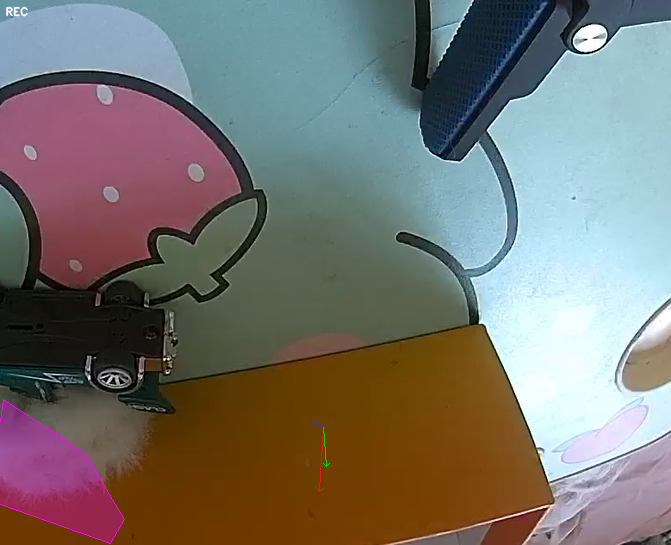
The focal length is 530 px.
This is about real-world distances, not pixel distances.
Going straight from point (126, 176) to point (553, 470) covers 27.2 cm.
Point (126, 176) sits 12.2 cm from the camera.
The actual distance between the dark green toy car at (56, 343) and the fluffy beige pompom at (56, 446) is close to 3.3 cm.
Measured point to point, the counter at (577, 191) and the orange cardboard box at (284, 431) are 11.5 cm apart.
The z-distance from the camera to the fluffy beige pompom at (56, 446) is 13.0 cm.
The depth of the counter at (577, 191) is 15.0 cm.
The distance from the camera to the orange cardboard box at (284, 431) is 15.1 cm.
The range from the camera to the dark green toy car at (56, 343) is 12.4 cm.
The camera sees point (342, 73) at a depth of 11.6 cm.
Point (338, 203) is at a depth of 14.0 cm.
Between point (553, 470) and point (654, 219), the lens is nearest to point (654, 219).
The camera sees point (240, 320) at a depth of 16.1 cm.
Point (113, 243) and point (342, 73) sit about 7.5 cm from each other.
